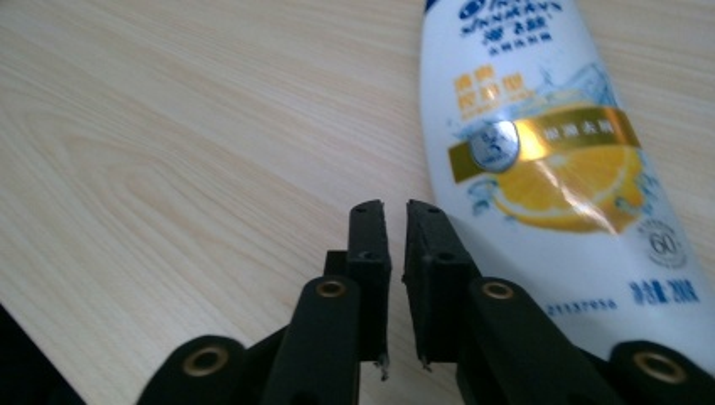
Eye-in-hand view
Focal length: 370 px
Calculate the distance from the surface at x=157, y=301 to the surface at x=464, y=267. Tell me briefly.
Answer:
roughly 0.124m
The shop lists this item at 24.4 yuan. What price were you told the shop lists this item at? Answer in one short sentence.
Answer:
The shop lists it at 24.4 yuan.
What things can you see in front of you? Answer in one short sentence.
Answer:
I can see a white shampoo bottle with a lemon on its label, a light wood-grain surface and my black gripper fingers.
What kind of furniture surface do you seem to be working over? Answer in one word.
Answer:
Table
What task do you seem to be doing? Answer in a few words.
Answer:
Reaching for a bottle
